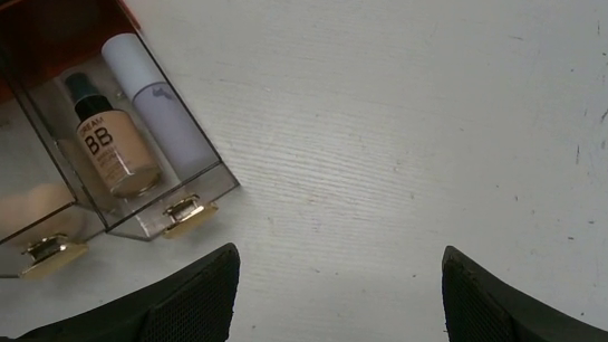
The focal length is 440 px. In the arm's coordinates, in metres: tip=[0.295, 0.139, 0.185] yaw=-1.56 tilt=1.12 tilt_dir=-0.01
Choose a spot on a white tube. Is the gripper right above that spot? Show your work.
White tube: at (157, 106)
Where the gripper would land: (336, 284)
Offset right in the image ≈ -0.127 m
Offset up in the image ≈ 0.117 m
Image right, in the arm's axes = (cos(yaw), sin(yaw)) = (cos(-1.56), sin(-1.56)) = (0.011, -1.000)
Image up, in the arm's axes = (-sin(yaw), cos(yaw)) = (1.000, 0.011)
Move = offset right · image right + offset up · image up = -0.127 · (0.011, -1.000) + 0.117 · (1.000, 0.011) = (0.116, 0.128) m
New position = tip + move = (0.295, 0.139) + (0.116, 0.128) = (0.411, 0.267) m
Length of the move = √(0.116² + 0.128²) = 0.173 m
Lined up (within 0.02 m)? 0.173 ≥ 0.02, so no
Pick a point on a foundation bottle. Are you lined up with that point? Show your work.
Foundation bottle: at (112, 150)
Where the gripper would land: (336, 284)
Offset right in the image ≈ -0.150 m
Offset up in the image ≈ 0.083 m
Image right, in the arm's axes = (cos(yaw), sin(yaw)) = (cos(-1.56), sin(-1.56)) = (0.011, -1.000)
Image up, in the arm's axes = (-sin(yaw), cos(yaw)) = (1.000, 0.011)
Move = offset right · image right + offset up · image up = -0.150 · (0.011, -1.000) + 0.083 · (1.000, 0.011) = (0.081, 0.151) m
New position = tip + move = (0.295, 0.139) + (0.081, 0.151) = (0.376, 0.290) m
Length of the move = √(0.081² + 0.151²) = 0.171 m
Lined up (within 0.02 m)? 0.171 ≥ 0.02, so no
